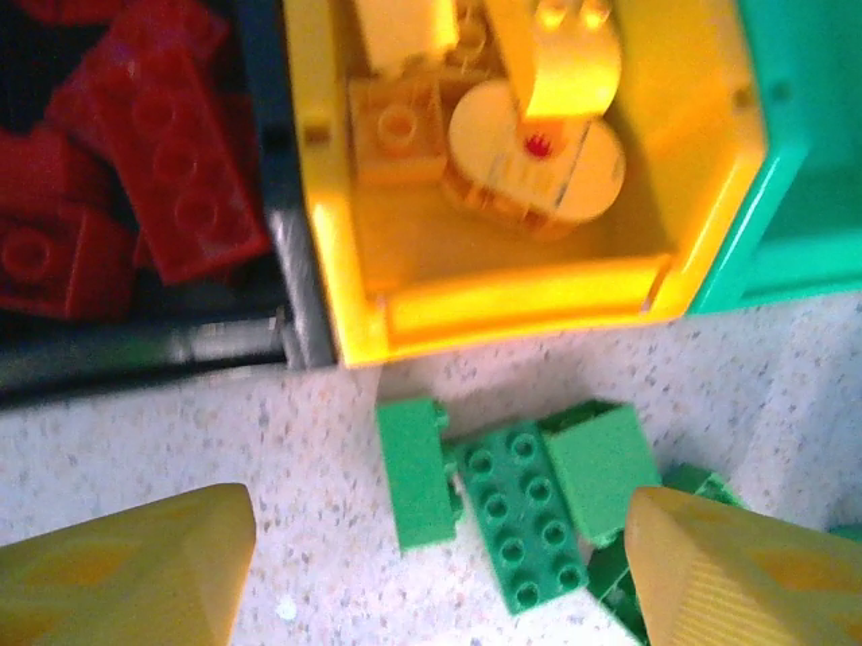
the green lego at (597, 444) approach depth from the fingertips	7 cm
distance from fingertips to the green container at (795, 238)	16 cm
alignment offset from the gripper's centerline to the yellow container at (651, 249)	7 cm to the right / 1 cm up
